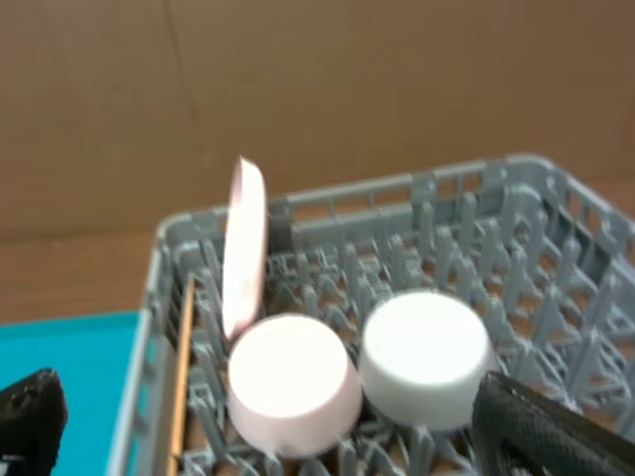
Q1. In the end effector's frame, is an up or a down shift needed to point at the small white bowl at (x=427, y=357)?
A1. down

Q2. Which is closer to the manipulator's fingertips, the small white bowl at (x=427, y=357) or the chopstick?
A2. small white bowl

